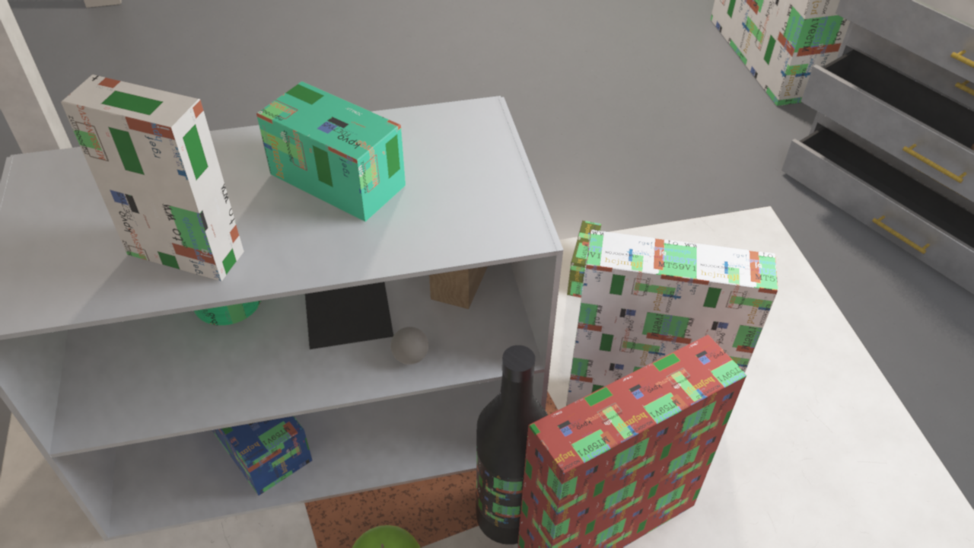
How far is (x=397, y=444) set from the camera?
1.043 m

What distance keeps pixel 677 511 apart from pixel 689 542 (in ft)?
0.116

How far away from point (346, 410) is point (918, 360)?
145.2cm

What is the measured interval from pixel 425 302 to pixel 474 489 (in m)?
0.236

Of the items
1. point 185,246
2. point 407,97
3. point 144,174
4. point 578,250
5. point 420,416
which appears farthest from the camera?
point 407,97

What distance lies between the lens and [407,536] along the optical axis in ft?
2.955

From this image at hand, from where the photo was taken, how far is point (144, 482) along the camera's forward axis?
1.004 metres

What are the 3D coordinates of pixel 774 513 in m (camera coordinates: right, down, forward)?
(0.337, 0.281, 0.993)

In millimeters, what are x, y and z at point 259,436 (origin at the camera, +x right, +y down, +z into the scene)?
(-260, 185, 965)

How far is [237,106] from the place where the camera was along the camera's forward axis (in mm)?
2560

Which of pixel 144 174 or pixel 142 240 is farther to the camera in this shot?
pixel 142 240

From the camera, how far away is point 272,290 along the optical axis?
0.731 m

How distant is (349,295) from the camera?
37.94 inches

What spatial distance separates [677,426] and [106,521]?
2.116 feet

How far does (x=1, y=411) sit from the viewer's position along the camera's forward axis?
1.818 meters

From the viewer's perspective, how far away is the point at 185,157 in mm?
640

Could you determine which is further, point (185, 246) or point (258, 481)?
point (258, 481)
